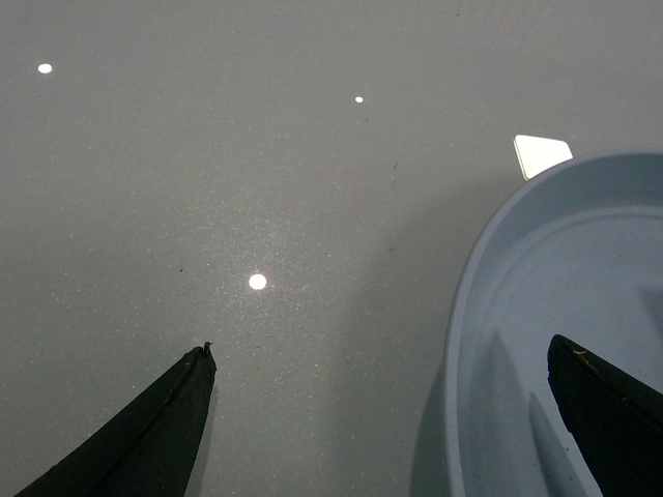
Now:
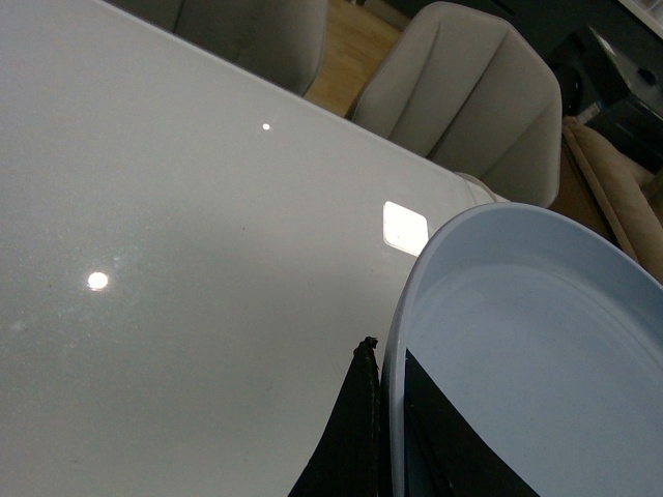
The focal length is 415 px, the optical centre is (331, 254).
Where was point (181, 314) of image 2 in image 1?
out of view
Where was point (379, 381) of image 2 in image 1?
on the gripper
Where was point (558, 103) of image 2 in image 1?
out of view
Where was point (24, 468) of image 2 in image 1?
out of view
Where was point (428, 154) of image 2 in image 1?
out of view
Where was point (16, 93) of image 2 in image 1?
out of view
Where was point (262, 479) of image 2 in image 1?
out of view
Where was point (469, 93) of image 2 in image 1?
out of view
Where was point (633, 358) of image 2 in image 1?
out of view
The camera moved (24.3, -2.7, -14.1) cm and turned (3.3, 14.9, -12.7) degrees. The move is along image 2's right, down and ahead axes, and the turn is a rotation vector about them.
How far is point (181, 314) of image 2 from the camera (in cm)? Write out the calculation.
In image 1: out of view, so can't triangulate
Estimated depth ≈ 34.4 cm
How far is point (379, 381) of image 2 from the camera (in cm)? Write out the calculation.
In image 1: it moves with the camera, so can't triangulate
Estimated depth ≈ 8.3 cm
